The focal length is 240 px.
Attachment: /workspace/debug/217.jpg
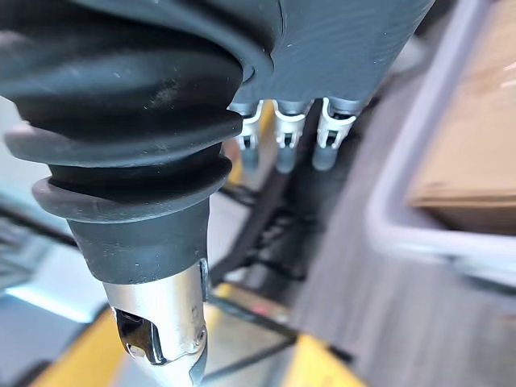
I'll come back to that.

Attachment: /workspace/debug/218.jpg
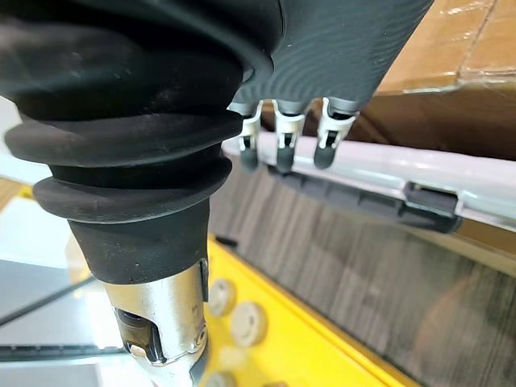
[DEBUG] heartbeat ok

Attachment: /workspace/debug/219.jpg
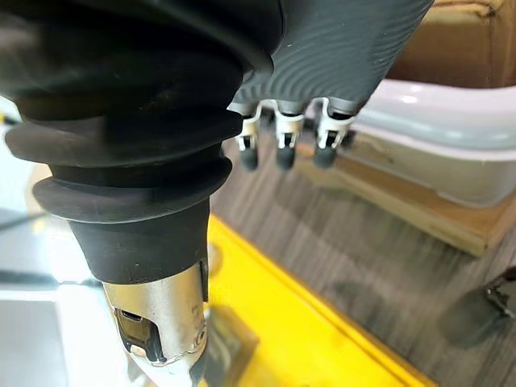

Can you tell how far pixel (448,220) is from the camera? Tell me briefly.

Looks like 37.6 cm.

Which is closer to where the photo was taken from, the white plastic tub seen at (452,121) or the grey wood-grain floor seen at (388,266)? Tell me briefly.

Should be the white plastic tub.

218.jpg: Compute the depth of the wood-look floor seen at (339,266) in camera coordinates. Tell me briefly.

About 61.3 cm from the camera.

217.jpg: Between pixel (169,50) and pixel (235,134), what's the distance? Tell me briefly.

Best guess: 2.4 cm.

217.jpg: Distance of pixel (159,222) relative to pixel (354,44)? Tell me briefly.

That's roughly 7.2 cm.

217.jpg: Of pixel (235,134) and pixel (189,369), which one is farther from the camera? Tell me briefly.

Probably pixel (189,369).

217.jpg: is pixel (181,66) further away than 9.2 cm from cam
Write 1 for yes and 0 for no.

0

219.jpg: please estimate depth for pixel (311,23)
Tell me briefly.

It's roughly 6.6 cm from the lens.

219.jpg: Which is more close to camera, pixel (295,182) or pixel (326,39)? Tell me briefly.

Going with pixel (326,39).

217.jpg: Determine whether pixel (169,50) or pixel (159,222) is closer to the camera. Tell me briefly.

Pixel (169,50) is the nearer one.

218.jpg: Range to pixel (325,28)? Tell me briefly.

I'd say 6.5 cm.

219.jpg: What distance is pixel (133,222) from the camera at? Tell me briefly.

It's about 6.1 cm away.

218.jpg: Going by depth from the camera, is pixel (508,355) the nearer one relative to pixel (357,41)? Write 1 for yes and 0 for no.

0

